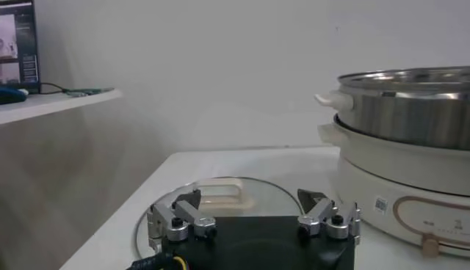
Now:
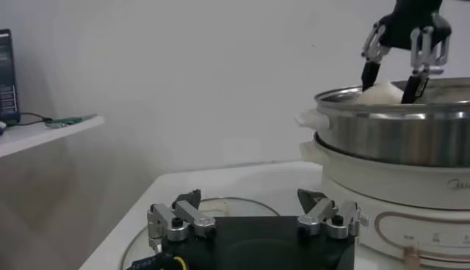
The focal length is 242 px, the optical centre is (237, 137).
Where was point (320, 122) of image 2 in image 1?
[343, 101]
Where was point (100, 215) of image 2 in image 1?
[112, 188]
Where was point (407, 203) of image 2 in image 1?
[430, 188]
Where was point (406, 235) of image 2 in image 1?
[426, 221]
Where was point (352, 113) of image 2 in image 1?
[378, 92]
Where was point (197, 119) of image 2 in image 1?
[212, 98]
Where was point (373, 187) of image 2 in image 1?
[394, 170]
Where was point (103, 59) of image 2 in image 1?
[122, 33]
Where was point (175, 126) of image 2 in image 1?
[190, 105]
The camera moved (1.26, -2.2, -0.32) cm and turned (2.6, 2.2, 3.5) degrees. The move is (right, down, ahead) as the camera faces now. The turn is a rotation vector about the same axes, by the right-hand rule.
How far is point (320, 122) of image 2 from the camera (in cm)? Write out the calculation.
Same point in image 1: (343, 101)
Lens distortion: small
With the camera's turn undone = (343, 101) rotated by (-2.6, -2.2, -3.5) degrees = (329, 107)
Shift in y = 107 - 122 = -15 px
Pixels from centre = 107 - 137 = -30 px
Depth = (focal length * move down - pixels from centre * move ahead) / shift = (242 * (-2.2) - (-30) * (-0.32)) / (-15) = (-532.4 - 9.6) / (-15) = -542 / (-15) = 36.1 cm
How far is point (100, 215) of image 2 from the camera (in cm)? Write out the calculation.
Same point in image 1: (112, 188)
Lens distortion: small
With the camera's turn undone = (112, 188) rotated by (-2.6, -2.2, -3.5) degrees = (102, 209)
Shift in y = 209 - 215 = -6 px, too small to triangulate
Depth by eye ~ 81.8 cm
